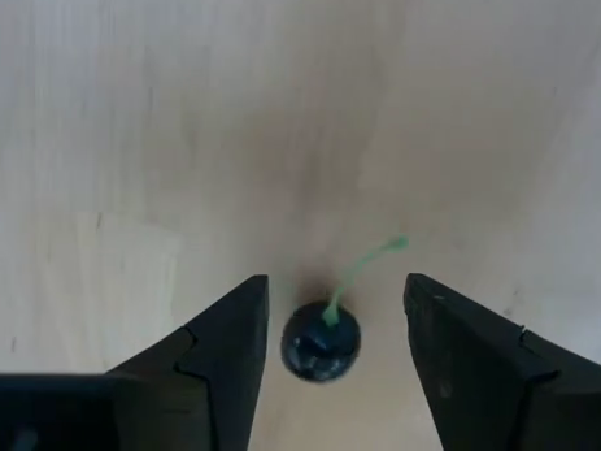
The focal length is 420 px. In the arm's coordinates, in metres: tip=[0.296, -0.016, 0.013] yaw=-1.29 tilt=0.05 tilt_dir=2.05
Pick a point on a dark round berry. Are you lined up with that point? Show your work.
Dark round berry: pixel (322, 345)
Where the gripper would land: (324, 248)
Gap right in the image ~ -0.001 m
Gap up in the image ~ -0.024 m
Image right, in the arm's axes = (cos(yaw), sin(yaw)) = (cos(-1.29), sin(-1.29)) = (0.277, -0.961)
Image up, in the arm's axes = (-sin(yaw), cos(yaw)) = (0.961, 0.277)
Move = gap right * image right + gap up * image up = -0.001 * (0.277, -0.961) + (-0.024) * (0.961, 0.277) = (-0.023, -0.006) m
Goal = tip + move = (0.296, -0.016) + (-0.023, -0.006) = (0.273, -0.022) m
Length of the move = sqrt((-0.023)**2 + (-0.006)**2) = 0.024 m
Lined up (within 0.02 m)? 0.024 >= 0.02, so no
